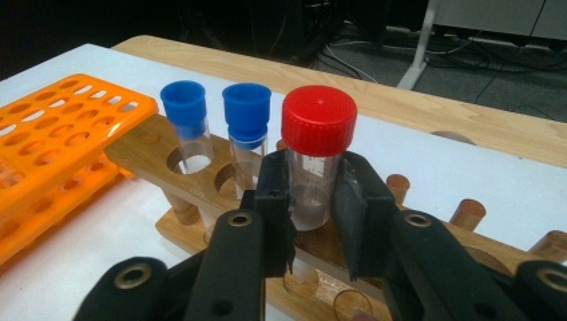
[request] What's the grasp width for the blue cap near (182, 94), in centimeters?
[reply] Looks like 1.4 cm.
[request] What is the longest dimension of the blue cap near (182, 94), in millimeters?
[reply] Roughly 22 mm.
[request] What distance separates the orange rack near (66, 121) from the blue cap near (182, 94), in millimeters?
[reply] Just about 182 mm.
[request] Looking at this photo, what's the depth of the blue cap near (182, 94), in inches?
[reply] The depth is 4.4 in.
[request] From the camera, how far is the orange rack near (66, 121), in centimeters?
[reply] Around 23.2 cm.
